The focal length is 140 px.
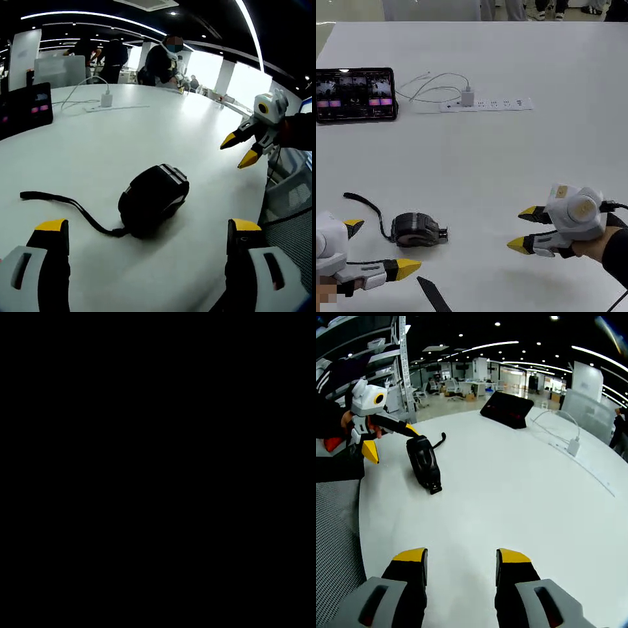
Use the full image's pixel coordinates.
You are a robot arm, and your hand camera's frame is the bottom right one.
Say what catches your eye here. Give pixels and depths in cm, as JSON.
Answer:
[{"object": "tape measure", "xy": [424, 462], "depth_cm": 24.1}]

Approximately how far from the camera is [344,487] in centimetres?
22.7

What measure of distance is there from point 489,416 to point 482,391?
400.3cm

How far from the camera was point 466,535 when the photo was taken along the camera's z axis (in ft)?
0.591

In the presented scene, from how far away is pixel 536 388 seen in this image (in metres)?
4.397

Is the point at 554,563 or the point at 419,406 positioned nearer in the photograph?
the point at 554,563

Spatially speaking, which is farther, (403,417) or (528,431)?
(403,417)

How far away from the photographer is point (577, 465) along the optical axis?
0.314m

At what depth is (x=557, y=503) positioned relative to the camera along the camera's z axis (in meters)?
0.219

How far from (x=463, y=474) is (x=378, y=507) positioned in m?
0.182

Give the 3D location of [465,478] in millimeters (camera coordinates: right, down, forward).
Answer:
(-12, 13, 268)

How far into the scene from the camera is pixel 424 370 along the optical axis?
3.925 meters

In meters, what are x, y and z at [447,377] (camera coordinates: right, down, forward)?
(-0.835, -3.580, 4.242)

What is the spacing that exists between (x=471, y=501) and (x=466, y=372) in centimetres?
564.4

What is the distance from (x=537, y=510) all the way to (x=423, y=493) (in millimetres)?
205

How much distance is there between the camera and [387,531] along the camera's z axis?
0.174 metres

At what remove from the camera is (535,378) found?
416.0 centimetres

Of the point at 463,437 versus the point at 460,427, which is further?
the point at 460,427
